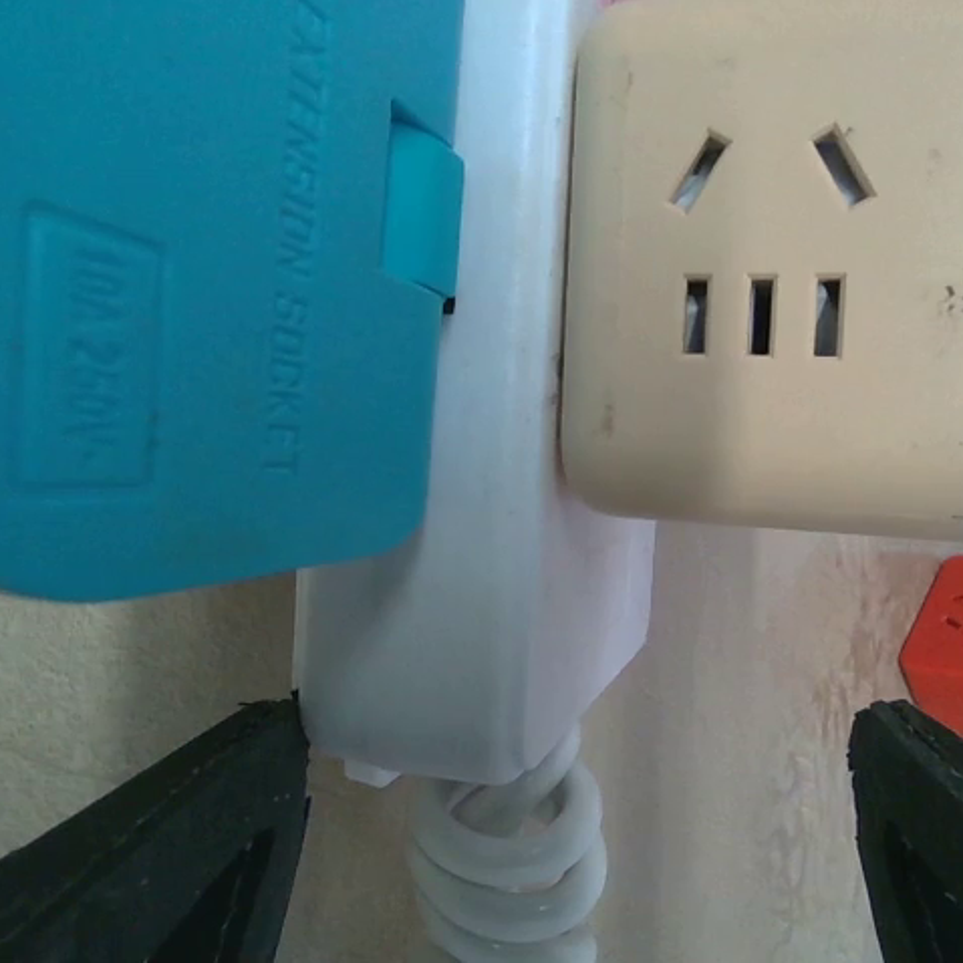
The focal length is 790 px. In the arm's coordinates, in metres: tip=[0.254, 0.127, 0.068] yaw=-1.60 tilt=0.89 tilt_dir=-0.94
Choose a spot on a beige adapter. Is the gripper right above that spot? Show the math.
Beige adapter: pixel (875, 232)
Where the gripper would land: (566, 746)
Gap right in the picture ≈ 0.005 m
Gap up in the picture ≈ 0.056 m
Picture right, in the arm's axes = (cos(yaw), sin(yaw)) = (cos(-1.60), sin(-1.60)) = (-0.029, -1.000)
Picture up, in the arm's axes = (-sin(yaw), cos(yaw)) = (1.000, -0.029)
Move = gap right · picture right + gap up · picture up = 0.005 · (-0.029, -1.000) + 0.056 · (1.000, -0.029) = (0.056, -0.007) m
Goal = tip + move = (0.254, 0.127) + (0.056, -0.007) = (0.310, 0.120) m
Distance to move = √(0.056² + (-0.007)²) = 0.056 m
Lined up (within 0.02 m)? 0.056 ≥ 0.02, so no
